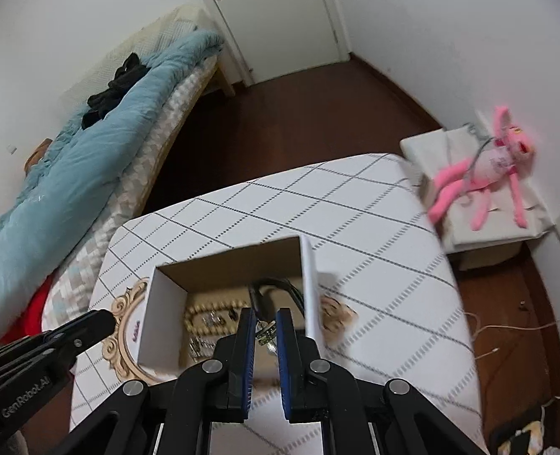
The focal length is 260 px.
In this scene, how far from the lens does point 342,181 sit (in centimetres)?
35.9

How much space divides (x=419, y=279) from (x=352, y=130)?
1103mm

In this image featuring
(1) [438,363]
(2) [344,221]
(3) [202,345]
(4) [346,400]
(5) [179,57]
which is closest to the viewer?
(4) [346,400]

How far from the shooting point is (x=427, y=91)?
0.91 m

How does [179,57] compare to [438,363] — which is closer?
[438,363]

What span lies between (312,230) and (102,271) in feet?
1.32

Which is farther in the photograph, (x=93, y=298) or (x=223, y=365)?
(x=93, y=298)

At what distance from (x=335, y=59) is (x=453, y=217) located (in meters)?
1.91

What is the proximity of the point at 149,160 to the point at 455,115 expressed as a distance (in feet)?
3.58

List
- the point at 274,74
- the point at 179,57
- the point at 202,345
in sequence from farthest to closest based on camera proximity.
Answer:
the point at 274,74
the point at 179,57
the point at 202,345

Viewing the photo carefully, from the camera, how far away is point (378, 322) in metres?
0.23

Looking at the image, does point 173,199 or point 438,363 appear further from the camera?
point 173,199

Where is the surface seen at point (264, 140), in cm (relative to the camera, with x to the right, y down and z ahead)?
(-7.9, -47.0, 133.1)

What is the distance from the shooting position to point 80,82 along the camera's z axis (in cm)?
138.8

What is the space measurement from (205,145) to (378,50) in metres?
1.25

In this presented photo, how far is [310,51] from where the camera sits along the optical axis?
1765mm

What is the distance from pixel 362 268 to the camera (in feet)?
0.89

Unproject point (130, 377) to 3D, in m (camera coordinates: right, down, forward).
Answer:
(-0.200, 0.199, 0.261)

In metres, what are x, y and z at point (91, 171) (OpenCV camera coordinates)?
(-0.442, -0.145, 0.482)

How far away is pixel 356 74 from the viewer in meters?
1.61

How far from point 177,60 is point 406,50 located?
1.13 meters

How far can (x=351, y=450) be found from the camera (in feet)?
0.13

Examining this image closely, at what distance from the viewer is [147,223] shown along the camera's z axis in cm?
44.6
